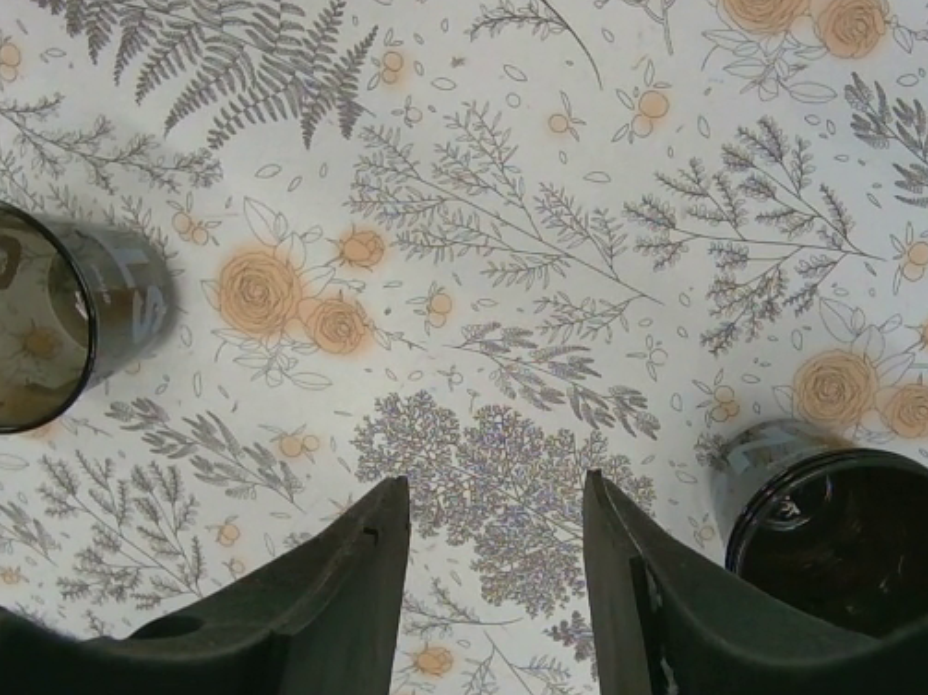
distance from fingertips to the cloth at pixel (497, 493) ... 0.220 m
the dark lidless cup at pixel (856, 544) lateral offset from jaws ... Right 0.159 m
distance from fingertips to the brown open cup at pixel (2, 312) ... 0.294 m
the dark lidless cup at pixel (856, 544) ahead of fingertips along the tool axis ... 0.077 m
